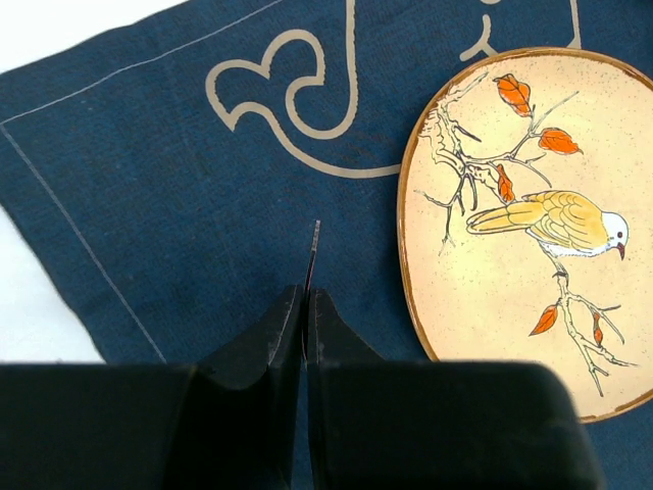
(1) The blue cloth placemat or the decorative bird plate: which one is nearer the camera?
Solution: The blue cloth placemat
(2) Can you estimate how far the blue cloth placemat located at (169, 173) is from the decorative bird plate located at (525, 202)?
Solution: 0.185 metres
